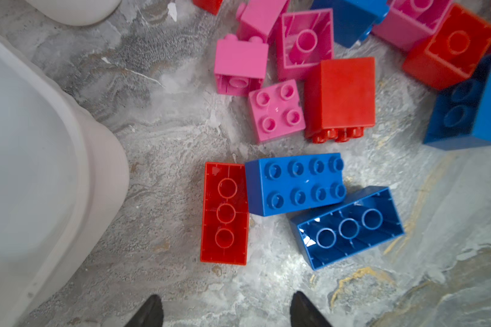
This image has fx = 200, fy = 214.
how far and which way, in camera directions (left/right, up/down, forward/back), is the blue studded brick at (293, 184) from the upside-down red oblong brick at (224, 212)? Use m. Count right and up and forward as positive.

[0.043, 0.018, -0.014]

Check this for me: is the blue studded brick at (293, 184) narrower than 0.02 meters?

No

